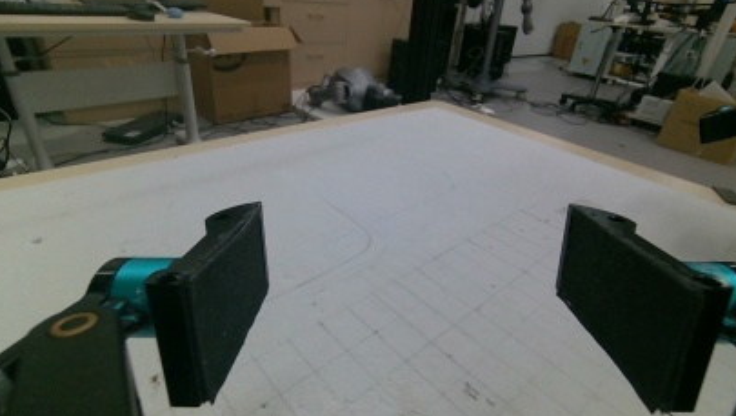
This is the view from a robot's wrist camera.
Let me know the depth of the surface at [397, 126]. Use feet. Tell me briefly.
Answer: The surface at [397, 126] appears at a camera distance of 1.7 ft.
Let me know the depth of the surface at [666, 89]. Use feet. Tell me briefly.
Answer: The surface at [666, 89] appears at a camera distance of 9.9 ft.
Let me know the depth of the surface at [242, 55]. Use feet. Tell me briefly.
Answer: The surface at [242, 55] appears at a camera distance of 7.2 ft.
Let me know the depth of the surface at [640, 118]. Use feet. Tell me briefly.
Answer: The surface at [640, 118] appears at a camera distance of 9.8 ft.
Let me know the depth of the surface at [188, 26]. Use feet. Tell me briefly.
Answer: The surface at [188, 26] appears at a camera distance of 4.3 ft.
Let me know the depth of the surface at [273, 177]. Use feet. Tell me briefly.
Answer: The surface at [273, 177] appears at a camera distance of 1.2 ft.
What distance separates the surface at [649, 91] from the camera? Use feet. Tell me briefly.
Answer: In camera coordinates, the surface at [649, 91] has a depth of 10.2 ft.
